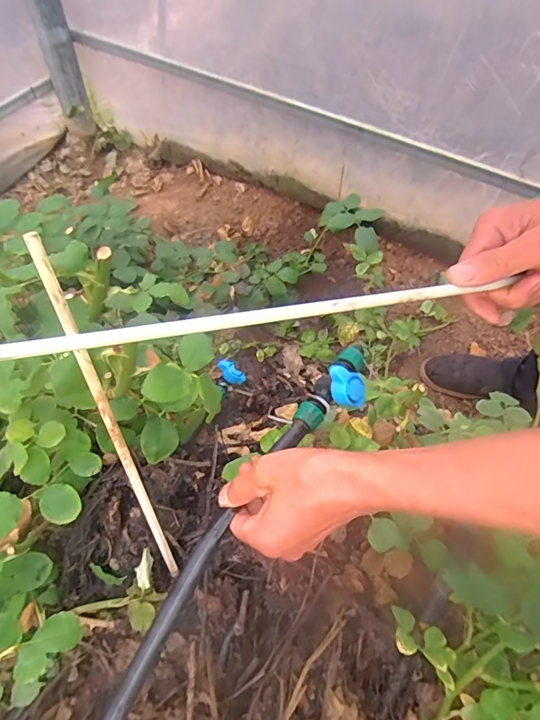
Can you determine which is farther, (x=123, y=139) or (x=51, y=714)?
(x=123, y=139)

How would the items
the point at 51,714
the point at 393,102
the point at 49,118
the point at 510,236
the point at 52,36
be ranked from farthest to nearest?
the point at 393,102 → the point at 49,118 → the point at 52,36 → the point at 51,714 → the point at 510,236

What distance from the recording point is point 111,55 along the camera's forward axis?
3.428 ft

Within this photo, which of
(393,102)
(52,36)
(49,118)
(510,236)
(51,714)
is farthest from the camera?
(393,102)

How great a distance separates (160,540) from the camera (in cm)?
39.7

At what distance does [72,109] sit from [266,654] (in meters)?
1.222

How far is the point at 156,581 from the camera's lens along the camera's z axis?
42.8 centimetres

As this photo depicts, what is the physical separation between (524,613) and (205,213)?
1.019 meters

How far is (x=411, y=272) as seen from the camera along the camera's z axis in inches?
40.97

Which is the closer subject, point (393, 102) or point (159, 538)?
point (159, 538)

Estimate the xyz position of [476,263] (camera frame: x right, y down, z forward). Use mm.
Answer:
(144, -68, 313)

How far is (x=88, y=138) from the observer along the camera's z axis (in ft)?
3.725

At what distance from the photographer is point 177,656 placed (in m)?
0.396

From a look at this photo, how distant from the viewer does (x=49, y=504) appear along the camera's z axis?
389 mm

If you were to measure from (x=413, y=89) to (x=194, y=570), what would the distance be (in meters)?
1.900

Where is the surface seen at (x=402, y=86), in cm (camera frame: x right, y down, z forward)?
(49.9, -103.4, 167.5)

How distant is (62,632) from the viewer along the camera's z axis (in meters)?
0.300

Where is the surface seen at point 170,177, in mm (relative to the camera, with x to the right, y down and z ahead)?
(-265, -482, 1150)

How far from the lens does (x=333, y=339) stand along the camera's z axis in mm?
917

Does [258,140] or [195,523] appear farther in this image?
[258,140]

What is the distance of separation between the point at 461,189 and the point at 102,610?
986mm

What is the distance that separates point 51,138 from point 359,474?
47.27 inches

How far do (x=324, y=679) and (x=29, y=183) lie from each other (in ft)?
3.813
